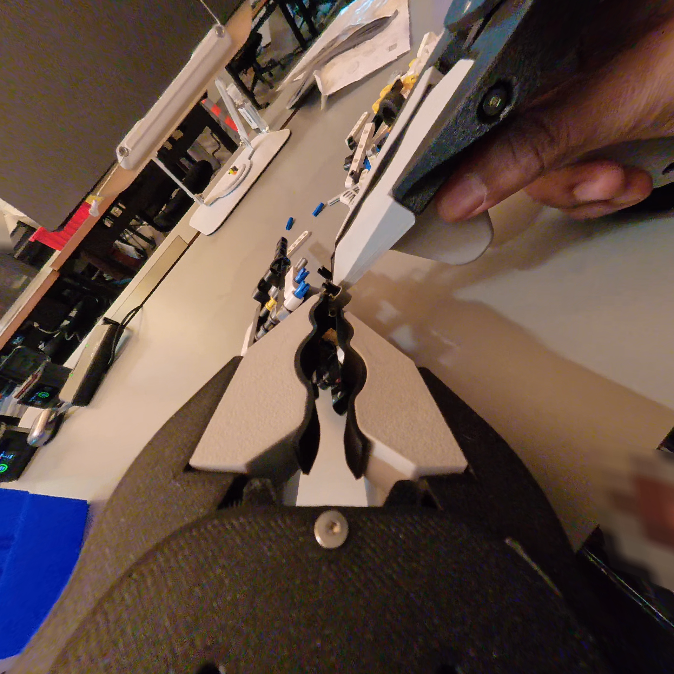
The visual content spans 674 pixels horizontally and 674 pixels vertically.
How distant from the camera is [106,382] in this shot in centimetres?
42.6

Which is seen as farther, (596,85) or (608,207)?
(608,207)

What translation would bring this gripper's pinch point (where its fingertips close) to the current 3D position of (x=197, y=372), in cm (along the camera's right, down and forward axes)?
(-14.7, 5.1, 14.4)

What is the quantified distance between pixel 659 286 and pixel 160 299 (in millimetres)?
548

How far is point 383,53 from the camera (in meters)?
0.371

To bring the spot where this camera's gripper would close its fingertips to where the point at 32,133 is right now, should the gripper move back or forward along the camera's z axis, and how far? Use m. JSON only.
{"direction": "forward", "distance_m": 0.178}

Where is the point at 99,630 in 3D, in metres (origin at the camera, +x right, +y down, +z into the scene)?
(-0.033, 0.041, 0.039)

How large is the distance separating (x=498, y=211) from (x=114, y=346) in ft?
1.764

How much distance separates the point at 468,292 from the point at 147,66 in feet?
1.526

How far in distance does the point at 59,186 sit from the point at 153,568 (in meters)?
0.490

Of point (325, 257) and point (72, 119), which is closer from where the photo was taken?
point (325, 257)

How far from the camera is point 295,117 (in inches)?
19.47

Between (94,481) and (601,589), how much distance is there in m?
0.425

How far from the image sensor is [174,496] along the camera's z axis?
0.059 meters

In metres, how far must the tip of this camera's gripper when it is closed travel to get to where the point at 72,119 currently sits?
0.439

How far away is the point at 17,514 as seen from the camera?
0.246 m

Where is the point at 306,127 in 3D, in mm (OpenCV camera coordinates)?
(-48, -326, 441)

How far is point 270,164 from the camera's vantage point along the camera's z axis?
461mm

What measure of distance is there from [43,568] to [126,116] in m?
0.482

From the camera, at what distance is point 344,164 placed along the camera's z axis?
0.303m

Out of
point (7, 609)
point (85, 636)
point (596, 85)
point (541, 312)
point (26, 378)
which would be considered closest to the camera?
point (85, 636)

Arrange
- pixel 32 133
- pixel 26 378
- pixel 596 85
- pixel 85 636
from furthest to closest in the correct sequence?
pixel 26 378 > pixel 32 133 > pixel 596 85 > pixel 85 636

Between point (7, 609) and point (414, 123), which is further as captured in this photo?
point (7, 609)

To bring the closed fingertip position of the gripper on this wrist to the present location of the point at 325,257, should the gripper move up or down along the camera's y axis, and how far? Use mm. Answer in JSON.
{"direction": "up", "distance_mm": 60}

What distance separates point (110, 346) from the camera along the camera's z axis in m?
0.449

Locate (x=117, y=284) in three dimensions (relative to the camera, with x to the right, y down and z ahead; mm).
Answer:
(-1618, -383, 2080)

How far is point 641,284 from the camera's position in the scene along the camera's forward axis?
0.123 m
